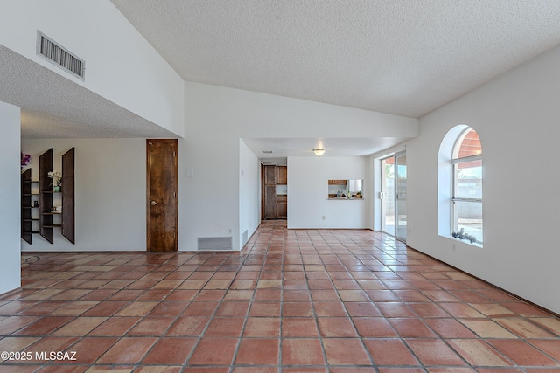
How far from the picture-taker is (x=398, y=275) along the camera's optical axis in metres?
3.79

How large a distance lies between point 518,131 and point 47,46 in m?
4.47

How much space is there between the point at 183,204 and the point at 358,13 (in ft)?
13.8

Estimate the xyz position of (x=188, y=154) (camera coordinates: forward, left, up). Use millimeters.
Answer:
(5273, 1729, 612)

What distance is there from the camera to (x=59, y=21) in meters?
2.30

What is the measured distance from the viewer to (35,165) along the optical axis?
540cm

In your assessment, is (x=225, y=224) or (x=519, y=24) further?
(x=225, y=224)

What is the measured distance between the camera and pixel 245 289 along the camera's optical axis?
3289 mm

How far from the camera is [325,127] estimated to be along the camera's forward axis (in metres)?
5.13

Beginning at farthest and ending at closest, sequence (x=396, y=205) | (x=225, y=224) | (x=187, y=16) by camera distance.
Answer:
(x=396, y=205) > (x=225, y=224) > (x=187, y=16)

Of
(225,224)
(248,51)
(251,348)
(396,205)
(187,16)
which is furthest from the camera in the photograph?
(396,205)

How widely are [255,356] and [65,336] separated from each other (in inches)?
62.2

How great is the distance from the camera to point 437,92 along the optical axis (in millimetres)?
3908

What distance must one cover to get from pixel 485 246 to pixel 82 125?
19.3 ft

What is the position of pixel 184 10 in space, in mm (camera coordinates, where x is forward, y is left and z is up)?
(2955, 1015, 1873)

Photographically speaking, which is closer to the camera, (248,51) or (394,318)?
(394,318)

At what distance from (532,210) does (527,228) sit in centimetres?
20

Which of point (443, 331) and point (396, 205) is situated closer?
point (443, 331)

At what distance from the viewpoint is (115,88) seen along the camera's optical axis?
3.08 metres

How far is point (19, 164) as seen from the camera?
11.1ft

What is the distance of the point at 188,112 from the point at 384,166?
523cm

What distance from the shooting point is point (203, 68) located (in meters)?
4.46

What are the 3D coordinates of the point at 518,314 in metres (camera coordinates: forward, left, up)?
(2.59, -2.22, -1.20)
